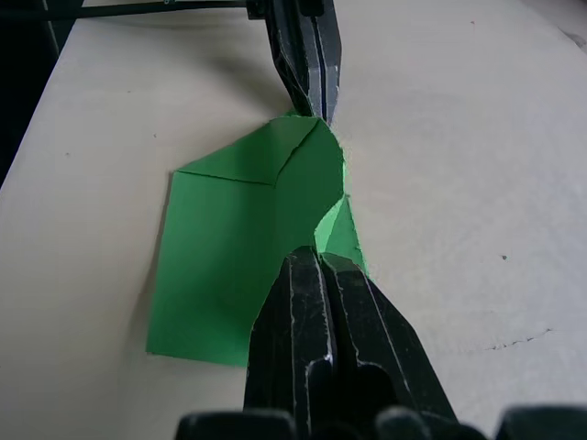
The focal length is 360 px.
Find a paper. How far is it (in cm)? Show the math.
Location: (263, 197)
Opposite edges: (164, 227), (361, 253)
Apparent size = √((361 − 164)² + (253 − 227)²) = 199 px
Physical size ≈ 7.5 cm
Distance from the camera = focal length × physical size ÷ apparent size = 360 × 7.5 ÷ 199 = 13.6 cm
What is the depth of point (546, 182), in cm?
18.9
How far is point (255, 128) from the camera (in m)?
0.175
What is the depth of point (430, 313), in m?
0.130
